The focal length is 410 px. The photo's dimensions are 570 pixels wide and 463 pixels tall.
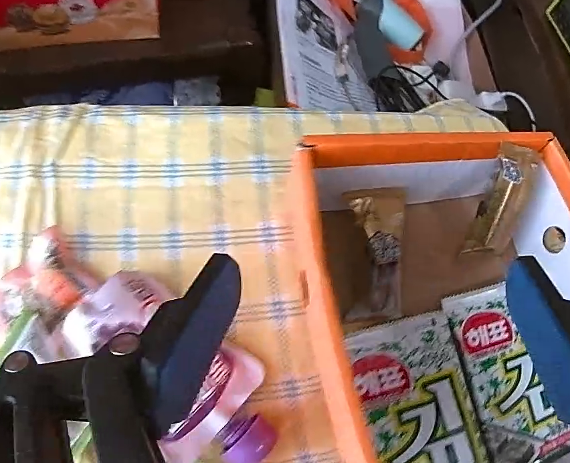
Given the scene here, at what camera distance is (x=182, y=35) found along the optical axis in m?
0.525

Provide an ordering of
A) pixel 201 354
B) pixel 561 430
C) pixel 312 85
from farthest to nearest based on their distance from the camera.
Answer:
1. pixel 312 85
2. pixel 561 430
3. pixel 201 354

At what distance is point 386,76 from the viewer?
52.1 centimetres

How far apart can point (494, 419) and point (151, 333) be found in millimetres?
217

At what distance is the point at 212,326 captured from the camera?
10.1cm

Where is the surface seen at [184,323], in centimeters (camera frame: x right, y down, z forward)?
(-2.3, 2.1, 9.0)

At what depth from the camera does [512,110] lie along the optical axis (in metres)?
0.497

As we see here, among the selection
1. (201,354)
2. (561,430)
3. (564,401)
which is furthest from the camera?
(561,430)

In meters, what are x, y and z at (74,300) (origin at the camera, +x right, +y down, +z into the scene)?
(-0.123, 0.044, 0.216)

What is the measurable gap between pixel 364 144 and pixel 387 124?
0.111 meters

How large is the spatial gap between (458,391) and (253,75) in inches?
20.23

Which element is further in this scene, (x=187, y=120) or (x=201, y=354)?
(x=187, y=120)

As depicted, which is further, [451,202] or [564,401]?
[451,202]

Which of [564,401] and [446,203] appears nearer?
[564,401]

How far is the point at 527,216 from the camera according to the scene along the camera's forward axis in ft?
0.849

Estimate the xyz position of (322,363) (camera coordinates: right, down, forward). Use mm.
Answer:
(16, 67, 200)

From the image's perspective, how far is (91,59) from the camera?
495 mm

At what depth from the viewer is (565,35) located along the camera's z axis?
1.305 ft

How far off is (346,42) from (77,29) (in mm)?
392

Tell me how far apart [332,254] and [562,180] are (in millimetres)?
158

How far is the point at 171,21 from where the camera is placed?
1.741ft

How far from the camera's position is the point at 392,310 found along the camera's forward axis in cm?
23.6

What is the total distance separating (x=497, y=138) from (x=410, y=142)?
0.061m
